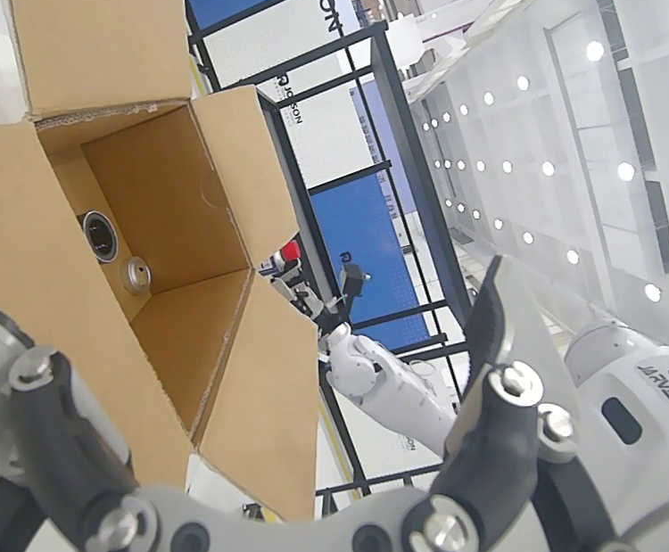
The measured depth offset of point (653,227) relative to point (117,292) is 4097 mm.
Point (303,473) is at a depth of 377 mm.
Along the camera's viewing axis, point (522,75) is 5195 mm out.
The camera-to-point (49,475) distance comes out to 67 mm.
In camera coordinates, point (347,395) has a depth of 758 mm.
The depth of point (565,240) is 5593 mm.
